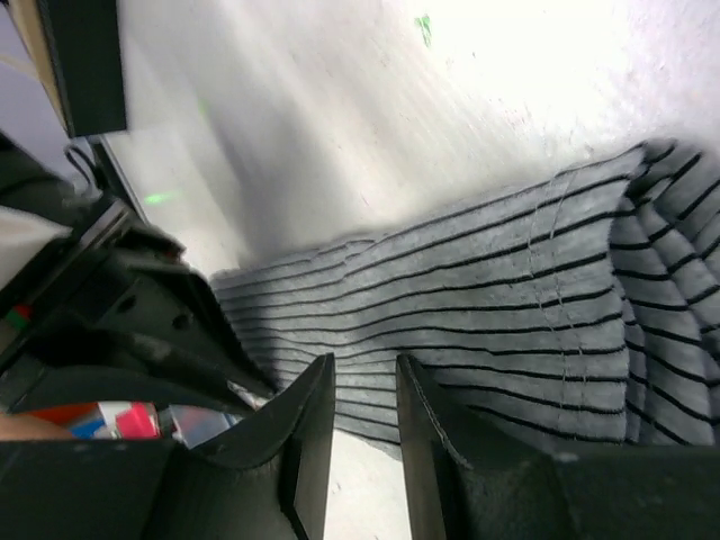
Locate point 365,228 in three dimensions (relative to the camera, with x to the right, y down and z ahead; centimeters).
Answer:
(-0.2, -1.8, 16.5)

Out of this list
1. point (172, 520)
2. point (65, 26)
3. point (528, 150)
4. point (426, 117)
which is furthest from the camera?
point (65, 26)

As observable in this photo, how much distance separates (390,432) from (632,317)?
0.115 m

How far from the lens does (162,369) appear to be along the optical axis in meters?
0.192

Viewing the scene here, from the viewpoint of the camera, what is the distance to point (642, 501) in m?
0.031

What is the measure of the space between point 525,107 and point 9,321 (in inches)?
6.51

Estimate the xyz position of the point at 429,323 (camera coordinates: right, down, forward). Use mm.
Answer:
(19, 15, 140)

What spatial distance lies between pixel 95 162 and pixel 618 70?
58.8cm

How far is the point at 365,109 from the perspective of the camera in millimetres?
143

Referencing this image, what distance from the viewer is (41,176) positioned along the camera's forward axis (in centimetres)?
18.2

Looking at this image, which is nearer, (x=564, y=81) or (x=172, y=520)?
(x=172, y=520)

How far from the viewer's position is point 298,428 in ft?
0.273

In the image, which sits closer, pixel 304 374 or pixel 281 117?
pixel 304 374

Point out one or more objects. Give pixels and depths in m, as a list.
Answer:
- striped underwear (496, 294): 0.115 m

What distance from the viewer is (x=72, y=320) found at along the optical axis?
148 mm

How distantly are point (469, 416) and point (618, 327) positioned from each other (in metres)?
0.035

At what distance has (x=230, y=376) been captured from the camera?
0.701ft

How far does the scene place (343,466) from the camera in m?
0.270
